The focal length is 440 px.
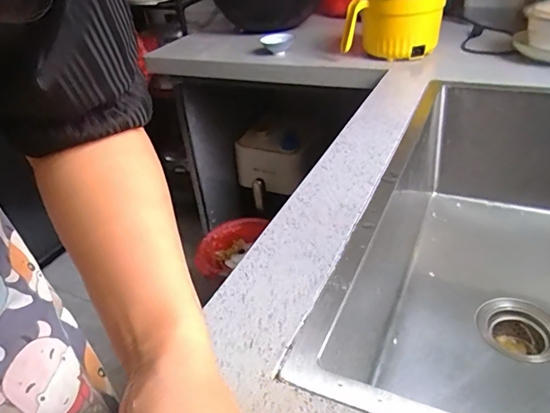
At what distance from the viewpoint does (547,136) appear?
2.467 feet

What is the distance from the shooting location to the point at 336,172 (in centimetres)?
55.1

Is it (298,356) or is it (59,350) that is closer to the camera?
(298,356)

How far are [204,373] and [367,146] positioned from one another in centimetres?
44.8

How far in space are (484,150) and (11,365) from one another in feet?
2.57

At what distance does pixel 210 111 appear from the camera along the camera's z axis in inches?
55.94

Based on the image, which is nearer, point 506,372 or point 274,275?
point 274,275

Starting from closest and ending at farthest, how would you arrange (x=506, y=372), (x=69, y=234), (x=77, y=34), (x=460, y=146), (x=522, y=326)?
(x=77, y=34), (x=69, y=234), (x=506, y=372), (x=522, y=326), (x=460, y=146)

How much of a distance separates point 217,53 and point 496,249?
0.92 m

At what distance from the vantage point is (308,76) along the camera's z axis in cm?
94.4

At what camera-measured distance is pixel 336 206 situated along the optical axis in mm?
488

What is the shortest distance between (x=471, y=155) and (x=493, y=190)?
0.256 feet

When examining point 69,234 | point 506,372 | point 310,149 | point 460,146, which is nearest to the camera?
point 69,234

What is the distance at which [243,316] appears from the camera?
0.36 m

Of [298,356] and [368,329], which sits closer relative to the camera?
[298,356]

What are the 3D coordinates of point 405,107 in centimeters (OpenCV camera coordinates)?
(20.8, -15.7, 71.2)

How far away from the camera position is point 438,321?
2.005 feet

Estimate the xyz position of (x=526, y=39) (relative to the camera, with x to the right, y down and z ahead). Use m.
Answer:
(0.479, -0.318, 0.857)

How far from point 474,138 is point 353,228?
47.3 centimetres

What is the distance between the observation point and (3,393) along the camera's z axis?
378mm

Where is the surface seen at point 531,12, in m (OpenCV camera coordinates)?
(0.511, -0.384, 0.895)

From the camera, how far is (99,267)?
10.09 inches

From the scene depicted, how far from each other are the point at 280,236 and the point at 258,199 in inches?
36.15
